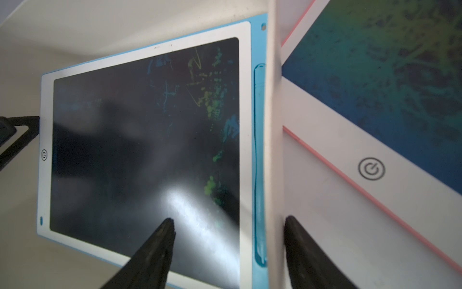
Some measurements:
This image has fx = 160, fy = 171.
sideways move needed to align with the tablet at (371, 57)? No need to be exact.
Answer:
Right by 91 millimetres
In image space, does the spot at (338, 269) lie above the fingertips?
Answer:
No
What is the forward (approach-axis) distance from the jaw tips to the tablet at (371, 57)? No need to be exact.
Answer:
~50 millimetres
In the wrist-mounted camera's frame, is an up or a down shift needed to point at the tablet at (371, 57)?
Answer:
Up
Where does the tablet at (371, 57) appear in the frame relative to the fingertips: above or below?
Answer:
Above
